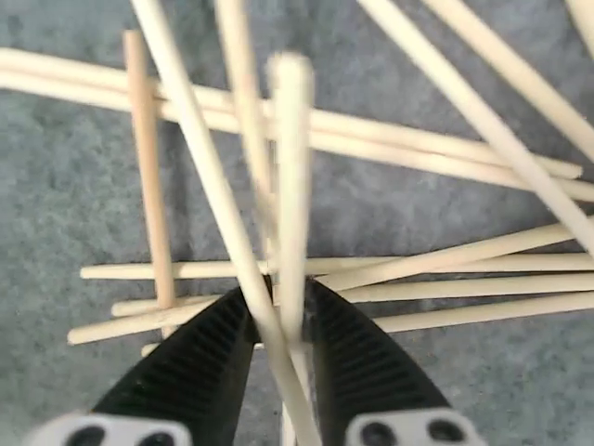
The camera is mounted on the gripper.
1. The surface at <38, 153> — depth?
Depth: 13.2 cm.
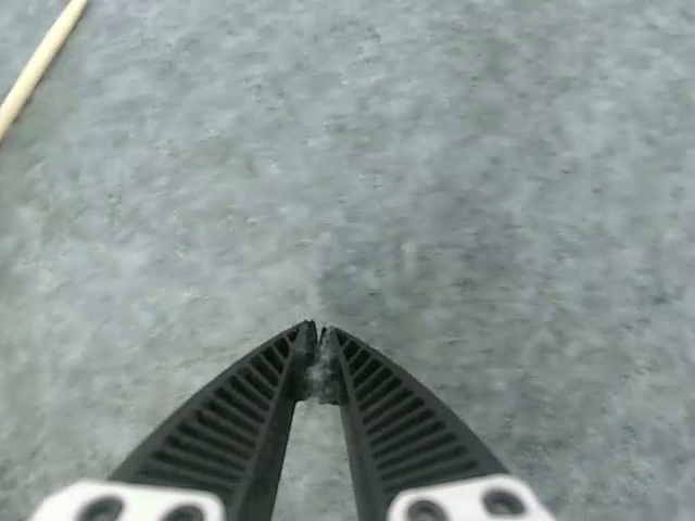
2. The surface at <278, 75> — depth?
Depth: 18.4 cm.
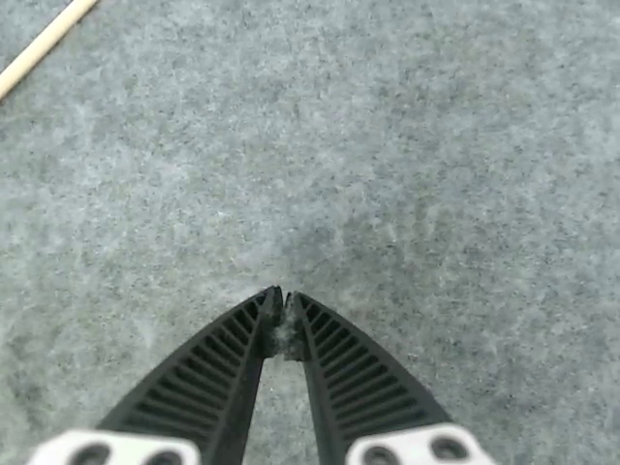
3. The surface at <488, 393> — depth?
Depth: 15.2 cm.
